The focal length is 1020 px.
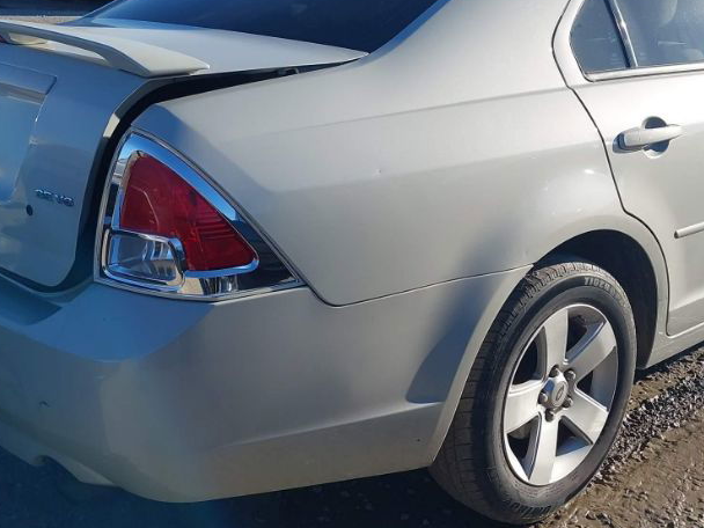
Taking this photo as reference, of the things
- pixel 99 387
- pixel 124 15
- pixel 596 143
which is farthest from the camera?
pixel 124 15

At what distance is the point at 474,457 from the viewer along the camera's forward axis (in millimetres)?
2685

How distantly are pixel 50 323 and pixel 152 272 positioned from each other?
29 cm

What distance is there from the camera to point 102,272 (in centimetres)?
231

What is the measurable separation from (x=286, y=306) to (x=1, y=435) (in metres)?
0.85

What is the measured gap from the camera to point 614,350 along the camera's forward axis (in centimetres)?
303

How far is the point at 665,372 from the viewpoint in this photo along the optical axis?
13.0 feet

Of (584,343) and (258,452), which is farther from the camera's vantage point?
(584,343)

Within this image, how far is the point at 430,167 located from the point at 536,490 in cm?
103

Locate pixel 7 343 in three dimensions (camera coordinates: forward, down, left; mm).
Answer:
(2422, 180, 790)

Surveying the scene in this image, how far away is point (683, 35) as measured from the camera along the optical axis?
10.9ft

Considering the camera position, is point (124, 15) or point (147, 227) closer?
point (147, 227)

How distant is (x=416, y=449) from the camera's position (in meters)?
2.59

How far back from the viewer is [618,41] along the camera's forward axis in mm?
3068

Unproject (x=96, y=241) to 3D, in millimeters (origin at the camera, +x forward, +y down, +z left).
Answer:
(2330, -52, 569)

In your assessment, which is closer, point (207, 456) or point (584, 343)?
point (207, 456)

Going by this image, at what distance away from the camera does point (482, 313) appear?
255 centimetres

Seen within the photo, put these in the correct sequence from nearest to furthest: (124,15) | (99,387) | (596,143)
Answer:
(99,387)
(596,143)
(124,15)

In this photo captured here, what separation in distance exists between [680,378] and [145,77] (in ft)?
8.29

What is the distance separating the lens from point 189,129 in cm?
221

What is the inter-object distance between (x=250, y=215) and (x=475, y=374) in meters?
0.79

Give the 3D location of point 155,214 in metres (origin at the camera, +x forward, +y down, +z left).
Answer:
(2.23, -0.11, 0.42)

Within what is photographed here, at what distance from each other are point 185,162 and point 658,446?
2.01m
